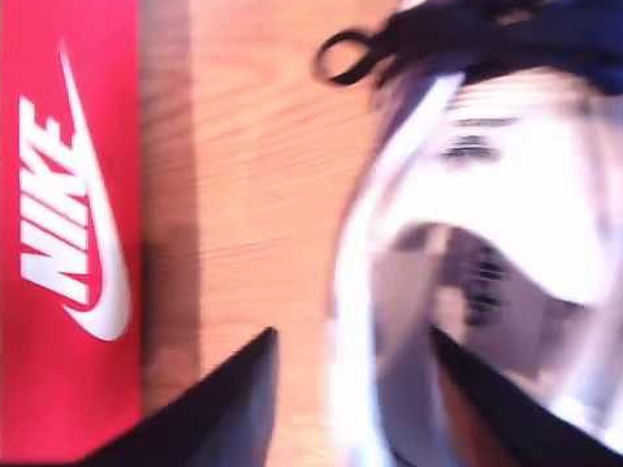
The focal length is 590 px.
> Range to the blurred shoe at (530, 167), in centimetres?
15 centimetres.
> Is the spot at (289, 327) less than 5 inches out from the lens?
No.
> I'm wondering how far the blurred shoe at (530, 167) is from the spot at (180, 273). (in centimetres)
17 centimetres.
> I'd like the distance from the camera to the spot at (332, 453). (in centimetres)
24 centimetres.
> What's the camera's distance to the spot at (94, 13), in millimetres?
251 millimetres.
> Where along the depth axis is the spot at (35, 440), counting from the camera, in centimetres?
21 centimetres.
